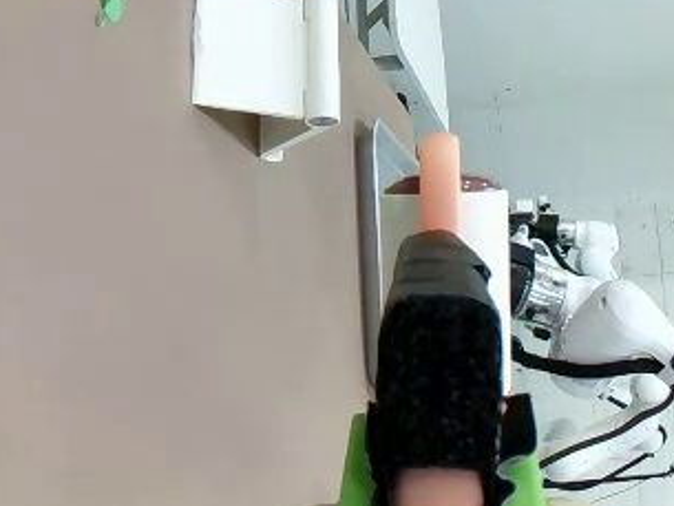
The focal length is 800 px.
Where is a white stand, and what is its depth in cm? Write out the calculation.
Pixel: (261, 43)
Edge pixels: (193, 69), (339, 69)
Size in the image = 339 - 193 = 146 px
Real size ~ 10.9 cm
Depth = focal length * real size / size in the image = 800 * 10.9 / 146 = 59.7 cm
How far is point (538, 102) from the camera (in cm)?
430.3
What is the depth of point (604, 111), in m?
4.190
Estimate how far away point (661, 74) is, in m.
4.021
